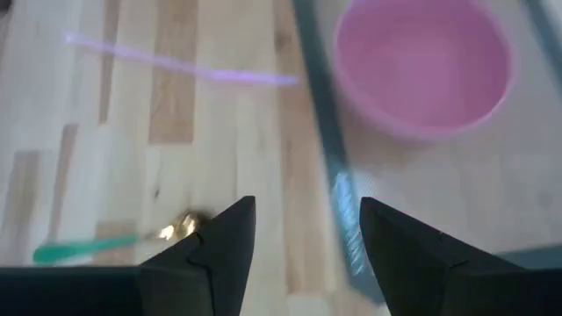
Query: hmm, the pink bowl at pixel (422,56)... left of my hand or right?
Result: right
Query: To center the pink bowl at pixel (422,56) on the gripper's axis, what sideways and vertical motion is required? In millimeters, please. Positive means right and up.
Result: [133, 53]
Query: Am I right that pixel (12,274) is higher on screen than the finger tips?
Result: no
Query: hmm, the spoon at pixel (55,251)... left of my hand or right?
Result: left
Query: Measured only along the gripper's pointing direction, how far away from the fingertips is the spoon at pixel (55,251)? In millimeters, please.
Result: 116
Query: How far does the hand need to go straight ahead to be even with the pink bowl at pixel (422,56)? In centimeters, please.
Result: 21.3
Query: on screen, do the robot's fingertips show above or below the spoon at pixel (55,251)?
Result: above
